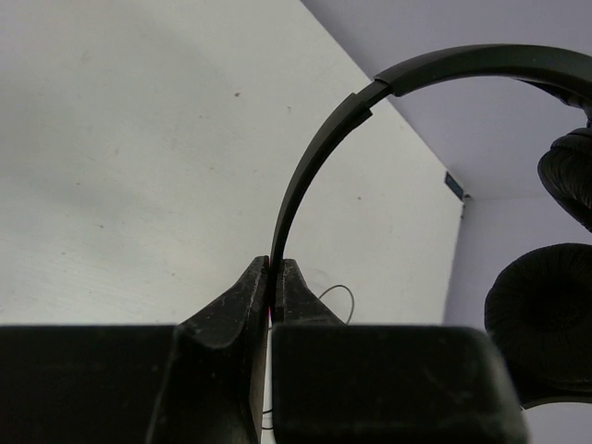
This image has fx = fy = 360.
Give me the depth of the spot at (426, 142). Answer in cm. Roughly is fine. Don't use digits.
eighty-one centimetres
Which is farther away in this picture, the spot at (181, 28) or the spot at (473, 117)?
the spot at (473, 117)
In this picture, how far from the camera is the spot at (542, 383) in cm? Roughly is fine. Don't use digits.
fifteen centimetres
